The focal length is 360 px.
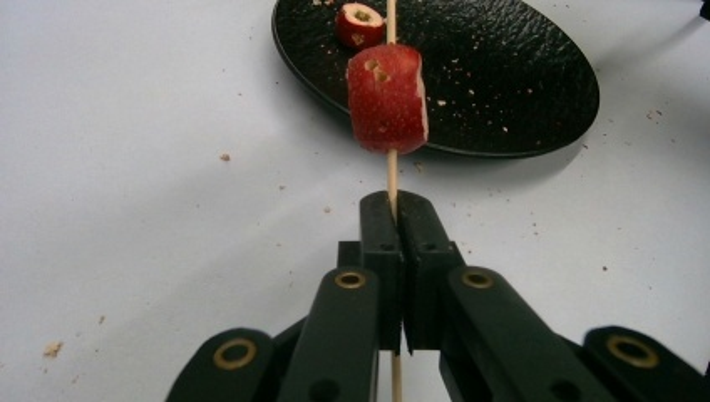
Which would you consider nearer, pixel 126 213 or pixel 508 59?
pixel 126 213

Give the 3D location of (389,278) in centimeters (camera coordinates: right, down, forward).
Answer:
(0.7, 1.7, 7.8)

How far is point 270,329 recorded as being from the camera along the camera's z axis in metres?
0.133

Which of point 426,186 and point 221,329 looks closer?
point 221,329

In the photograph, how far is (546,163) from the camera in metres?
0.210

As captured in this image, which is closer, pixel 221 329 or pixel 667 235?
pixel 221 329

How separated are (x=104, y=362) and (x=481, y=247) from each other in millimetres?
153

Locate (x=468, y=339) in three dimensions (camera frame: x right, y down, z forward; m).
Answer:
(0.019, 0.023, 0.061)

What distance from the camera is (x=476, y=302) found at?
64 mm

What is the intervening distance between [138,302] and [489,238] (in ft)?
0.490

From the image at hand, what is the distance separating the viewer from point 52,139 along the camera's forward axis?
16.6cm

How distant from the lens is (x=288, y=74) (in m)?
0.220

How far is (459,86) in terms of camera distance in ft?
0.740

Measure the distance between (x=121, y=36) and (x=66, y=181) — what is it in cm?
11.2

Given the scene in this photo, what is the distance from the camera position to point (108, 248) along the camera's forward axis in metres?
0.141

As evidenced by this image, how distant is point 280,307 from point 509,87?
7.65 inches

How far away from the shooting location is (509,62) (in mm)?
250
